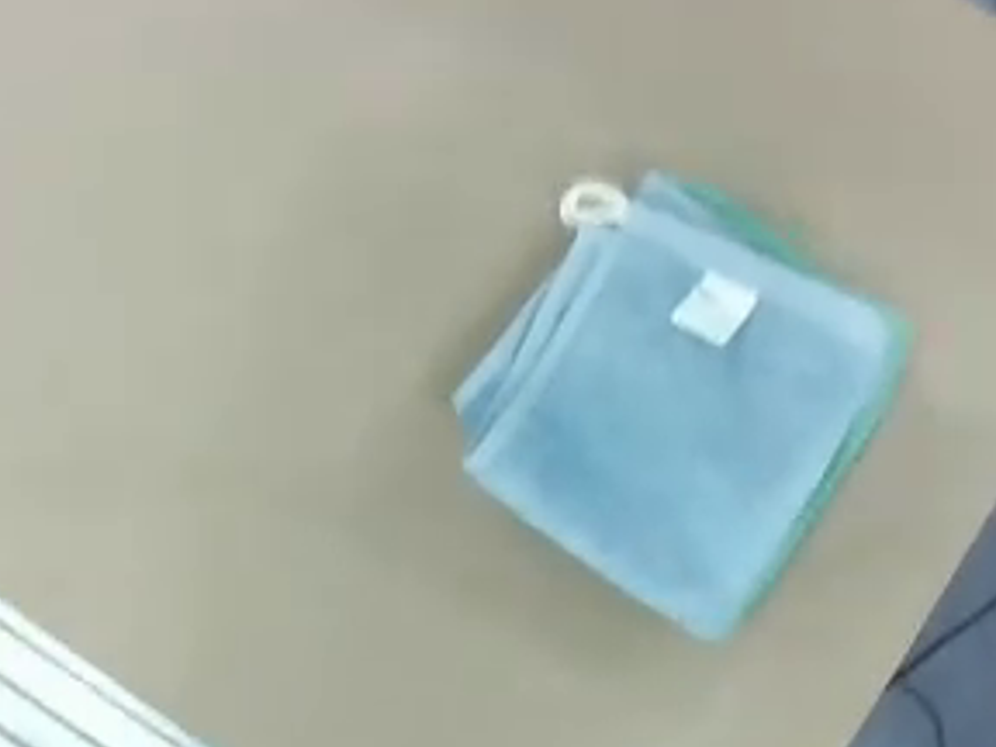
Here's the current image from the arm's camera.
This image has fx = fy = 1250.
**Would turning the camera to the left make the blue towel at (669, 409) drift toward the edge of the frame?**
yes

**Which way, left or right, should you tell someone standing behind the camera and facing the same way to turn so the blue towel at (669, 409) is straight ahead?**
right

